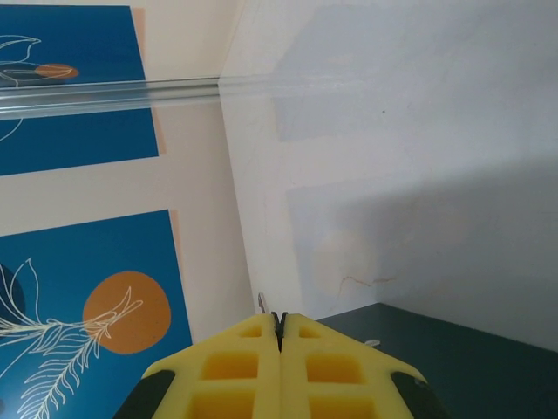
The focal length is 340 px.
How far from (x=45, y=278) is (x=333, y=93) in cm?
64.2

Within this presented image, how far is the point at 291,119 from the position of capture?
31.3cm

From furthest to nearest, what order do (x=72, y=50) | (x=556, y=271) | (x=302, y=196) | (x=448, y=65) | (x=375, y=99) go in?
(x=72, y=50) → (x=302, y=196) → (x=375, y=99) → (x=448, y=65) → (x=556, y=271)

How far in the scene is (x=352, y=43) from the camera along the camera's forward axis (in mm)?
201

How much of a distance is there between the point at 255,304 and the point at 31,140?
20.66 inches

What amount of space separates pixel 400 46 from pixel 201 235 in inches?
23.33

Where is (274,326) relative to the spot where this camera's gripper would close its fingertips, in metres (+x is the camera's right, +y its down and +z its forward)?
(-0.002, -0.006, -0.012)

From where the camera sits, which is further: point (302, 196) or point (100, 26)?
point (100, 26)

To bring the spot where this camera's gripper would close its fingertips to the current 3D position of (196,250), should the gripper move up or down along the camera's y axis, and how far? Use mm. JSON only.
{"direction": "down", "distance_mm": 49}

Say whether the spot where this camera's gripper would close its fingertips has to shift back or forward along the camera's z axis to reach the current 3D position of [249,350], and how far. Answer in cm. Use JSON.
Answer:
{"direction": "back", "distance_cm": 2.2}

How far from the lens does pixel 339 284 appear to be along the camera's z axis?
274 mm

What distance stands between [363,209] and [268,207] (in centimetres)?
23.4

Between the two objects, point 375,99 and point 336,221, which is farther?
point 336,221

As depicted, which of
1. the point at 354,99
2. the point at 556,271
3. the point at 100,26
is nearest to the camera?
the point at 556,271

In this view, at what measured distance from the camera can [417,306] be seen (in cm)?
18.4

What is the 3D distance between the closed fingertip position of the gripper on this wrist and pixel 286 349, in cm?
2.3

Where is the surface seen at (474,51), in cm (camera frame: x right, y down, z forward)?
(7.3, -5.9, 12.6)

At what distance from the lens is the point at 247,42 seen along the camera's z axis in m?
0.409

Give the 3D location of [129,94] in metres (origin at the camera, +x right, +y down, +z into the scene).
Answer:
(-0.281, -0.218, 0.647)

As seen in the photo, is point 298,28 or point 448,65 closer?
point 448,65

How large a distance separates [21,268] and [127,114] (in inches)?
13.45

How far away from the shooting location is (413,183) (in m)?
0.170

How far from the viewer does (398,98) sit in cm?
17.1

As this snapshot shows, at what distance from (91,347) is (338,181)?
631 millimetres

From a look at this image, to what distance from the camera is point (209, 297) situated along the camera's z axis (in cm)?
70.4

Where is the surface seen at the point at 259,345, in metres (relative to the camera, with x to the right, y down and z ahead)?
(-0.004, 0.029, 0.073)

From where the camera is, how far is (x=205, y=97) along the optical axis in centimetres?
69.0
